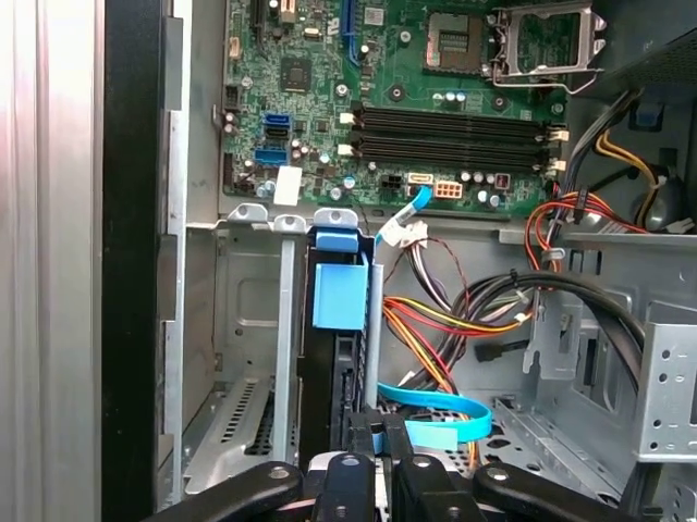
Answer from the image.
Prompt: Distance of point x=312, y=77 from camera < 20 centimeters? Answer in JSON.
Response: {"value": false}

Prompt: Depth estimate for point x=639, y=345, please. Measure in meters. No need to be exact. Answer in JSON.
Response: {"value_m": 0.22}

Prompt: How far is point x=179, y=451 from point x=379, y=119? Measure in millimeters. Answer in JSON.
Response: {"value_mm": 235}

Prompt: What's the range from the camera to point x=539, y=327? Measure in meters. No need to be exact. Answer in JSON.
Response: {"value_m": 0.28}

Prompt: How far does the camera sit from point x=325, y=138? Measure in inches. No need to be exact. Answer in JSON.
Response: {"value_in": 12}

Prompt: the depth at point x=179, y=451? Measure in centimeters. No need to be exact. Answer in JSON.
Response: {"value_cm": 16}

